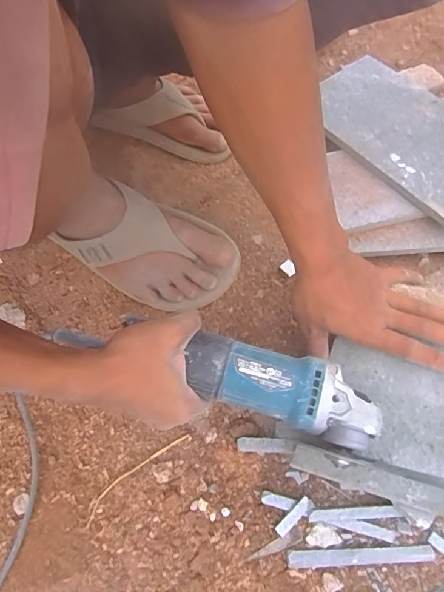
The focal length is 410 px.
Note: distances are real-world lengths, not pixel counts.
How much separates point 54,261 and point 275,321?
28.4cm

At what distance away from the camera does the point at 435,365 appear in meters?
0.39

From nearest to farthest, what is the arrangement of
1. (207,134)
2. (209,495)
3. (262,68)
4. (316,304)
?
(262,68) < (316,304) < (209,495) < (207,134)

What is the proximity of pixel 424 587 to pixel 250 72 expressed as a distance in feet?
1.67

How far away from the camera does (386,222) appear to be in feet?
1.70

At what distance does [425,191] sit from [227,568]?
0.48 meters

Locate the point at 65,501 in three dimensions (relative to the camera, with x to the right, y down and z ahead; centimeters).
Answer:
(-17.5, 23.0, 46.1)

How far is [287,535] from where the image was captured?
0.43 metres

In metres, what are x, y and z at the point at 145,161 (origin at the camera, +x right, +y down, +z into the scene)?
(-0.106, -0.187, 0.574)

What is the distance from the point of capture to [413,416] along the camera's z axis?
398 mm

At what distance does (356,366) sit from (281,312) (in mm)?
115

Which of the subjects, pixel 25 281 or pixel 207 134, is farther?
pixel 207 134

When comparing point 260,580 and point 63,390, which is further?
point 260,580

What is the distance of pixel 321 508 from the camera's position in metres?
0.43

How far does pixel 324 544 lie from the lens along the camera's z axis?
43.2 cm

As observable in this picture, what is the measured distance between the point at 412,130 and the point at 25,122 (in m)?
0.56

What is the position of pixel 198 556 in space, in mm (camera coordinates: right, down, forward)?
(-25, 272, 431)

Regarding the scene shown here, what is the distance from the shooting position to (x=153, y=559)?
1.426ft

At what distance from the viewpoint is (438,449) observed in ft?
1.27

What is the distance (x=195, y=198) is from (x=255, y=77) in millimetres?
282

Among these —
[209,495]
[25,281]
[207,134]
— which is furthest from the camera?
[207,134]

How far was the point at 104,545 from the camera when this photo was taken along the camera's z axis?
0.45 metres

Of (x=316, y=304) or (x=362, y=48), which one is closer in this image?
(x=316, y=304)
